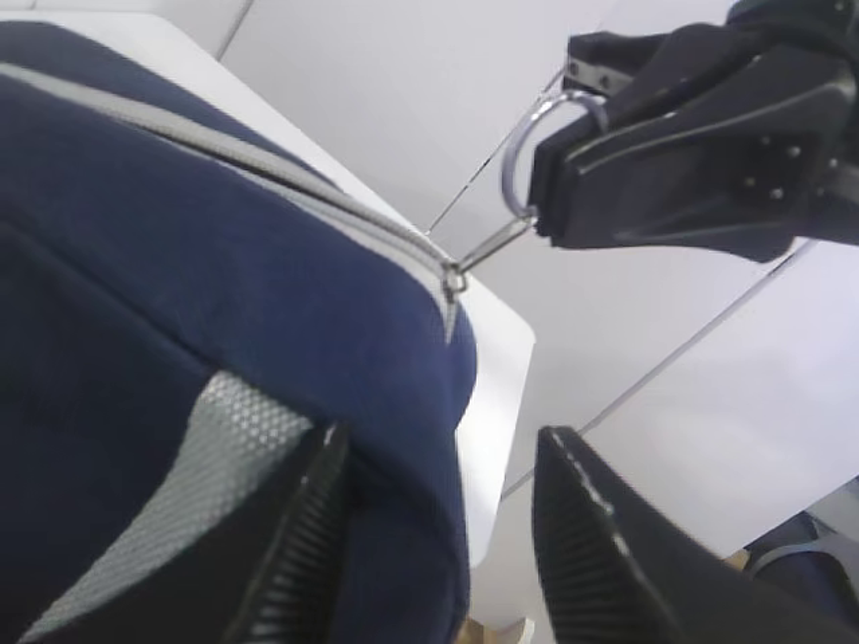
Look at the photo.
| the blue fabric at pixel <255, 275> from gripper fingertips | 5.1 cm |
